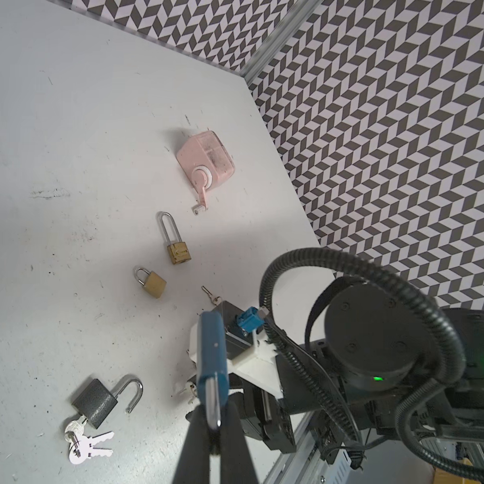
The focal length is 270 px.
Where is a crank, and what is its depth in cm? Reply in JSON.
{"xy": [205, 162], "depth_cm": 42.3}
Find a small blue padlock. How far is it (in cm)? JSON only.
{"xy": [210, 369], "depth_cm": 9.2}
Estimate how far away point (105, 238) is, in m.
0.326
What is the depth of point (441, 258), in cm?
61.3
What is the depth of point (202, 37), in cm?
60.6
